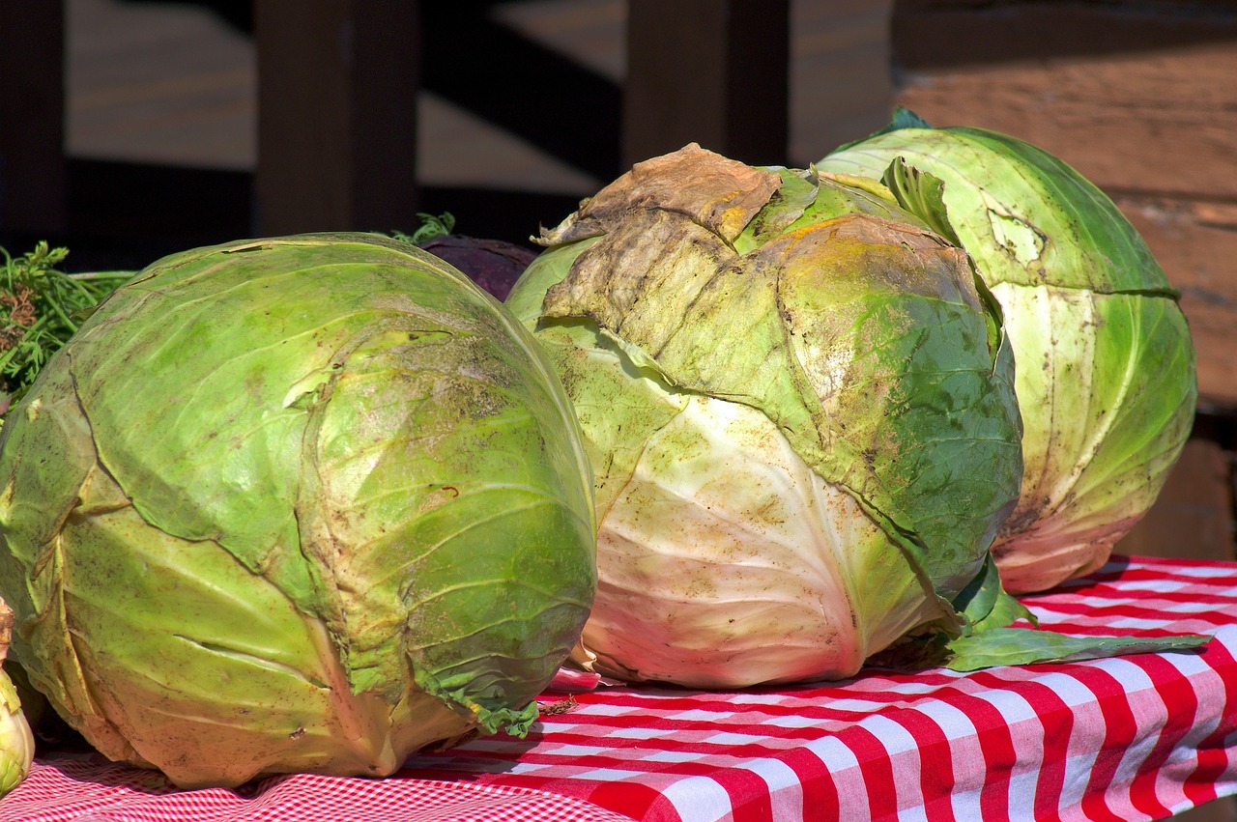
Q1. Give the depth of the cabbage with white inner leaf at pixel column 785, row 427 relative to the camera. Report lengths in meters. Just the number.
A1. 0.842

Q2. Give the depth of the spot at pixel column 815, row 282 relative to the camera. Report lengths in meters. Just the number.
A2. 0.860

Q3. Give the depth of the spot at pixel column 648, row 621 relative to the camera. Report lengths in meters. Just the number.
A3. 0.879

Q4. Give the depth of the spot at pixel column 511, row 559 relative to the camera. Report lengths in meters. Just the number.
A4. 0.762

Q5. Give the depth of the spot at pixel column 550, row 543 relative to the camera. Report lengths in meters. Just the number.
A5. 0.775

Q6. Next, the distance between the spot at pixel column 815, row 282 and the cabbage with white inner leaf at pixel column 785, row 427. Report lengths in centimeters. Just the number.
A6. 6.7

